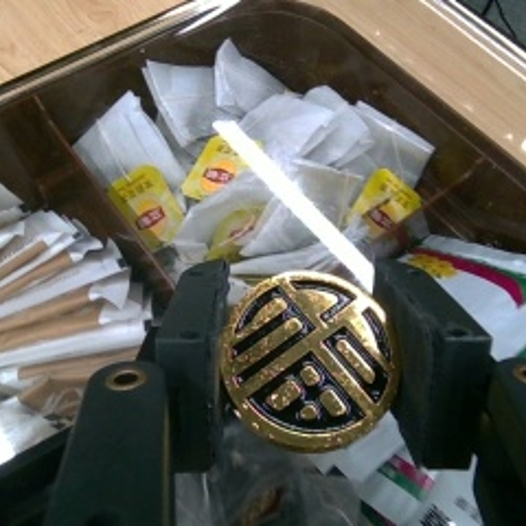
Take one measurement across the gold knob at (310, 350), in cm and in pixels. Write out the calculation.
Actual size ≈ 3.2 cm
Edge pixels: (310, 272), (310, 450)
Apparent size = 450 - 272 = 178 px
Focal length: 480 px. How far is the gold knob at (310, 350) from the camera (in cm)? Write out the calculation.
Depth = focal length * actual size / apparent size = 480 * 3.2 / 178 = 8.6 cm
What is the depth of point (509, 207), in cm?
18.3
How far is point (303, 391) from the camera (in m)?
0.081
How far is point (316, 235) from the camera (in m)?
0.177
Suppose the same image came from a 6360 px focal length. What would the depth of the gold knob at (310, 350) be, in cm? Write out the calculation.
Depth = focal length * actual size / apparent size = 6360 * 3.2 / 178 = 114.3 cm
